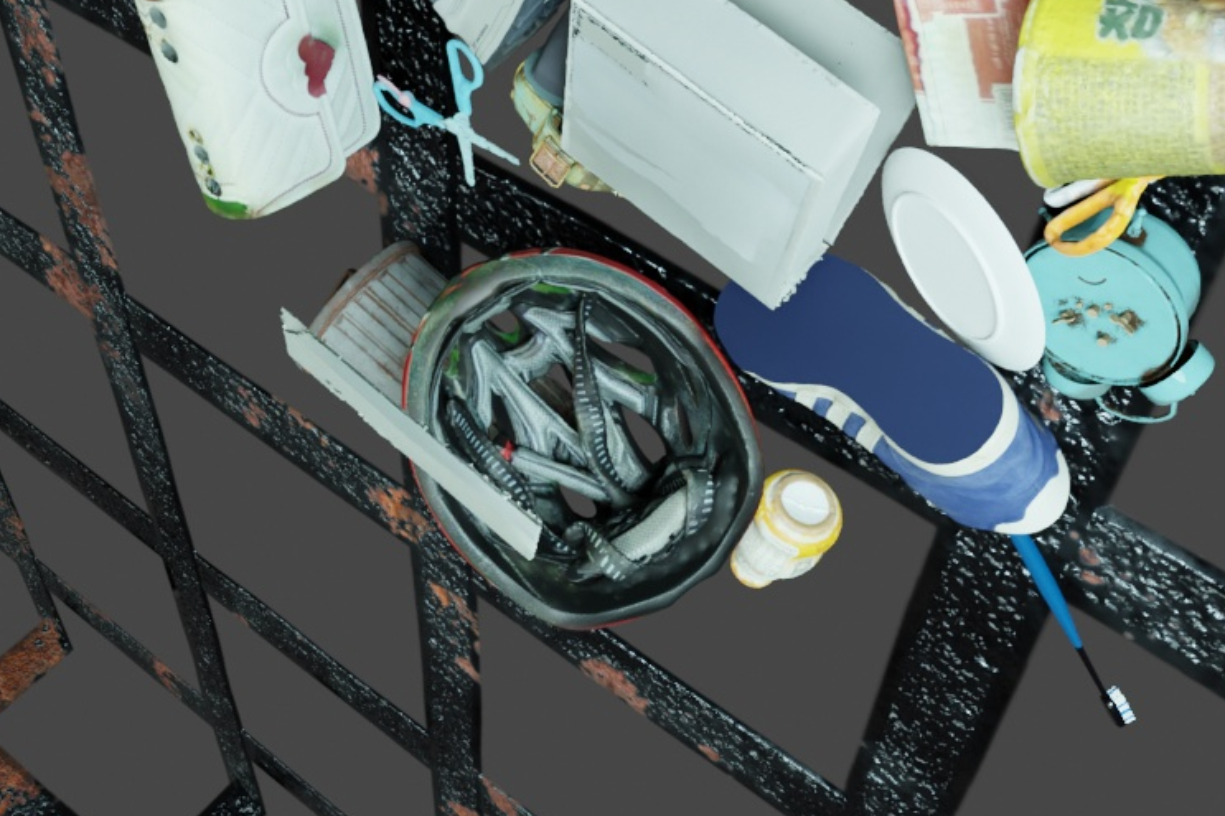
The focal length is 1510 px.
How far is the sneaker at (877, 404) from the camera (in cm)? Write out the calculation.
Edge pixels: (729, 283), (1061, 516)
Actual size across the view ≈ 23.8 cm
Size in pixels = √((1061 - 729)² + (516 - 283)²) = 406 px
Distance from the camera = focal length · actual size / size in pixels = 1510 · 23.8 / 406 = 88.5 cm
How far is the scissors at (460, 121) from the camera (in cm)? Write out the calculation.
Edge pixels: (452, 38), (509, 164)
Actual size across the view ≈ 9.7 cm
Size in pixels = √((509 - 452)² + (164 - 38)²) = 138 px
Distance from the camera = focal length · actual size / size in pixels = 1510 · 9.7 / 138 = 106.1 cm
